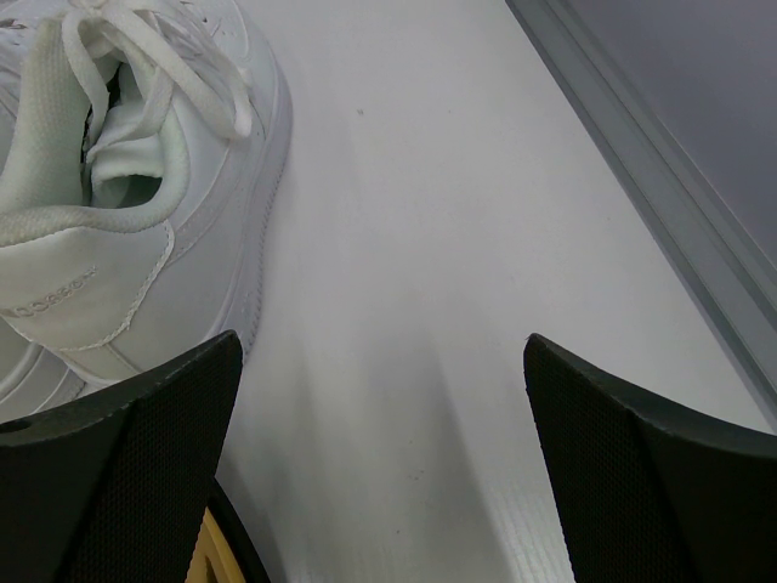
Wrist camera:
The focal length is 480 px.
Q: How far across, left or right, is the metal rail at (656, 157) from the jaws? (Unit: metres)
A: 0.182 m right
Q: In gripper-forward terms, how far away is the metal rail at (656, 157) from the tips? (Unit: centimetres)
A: 19.2 cm
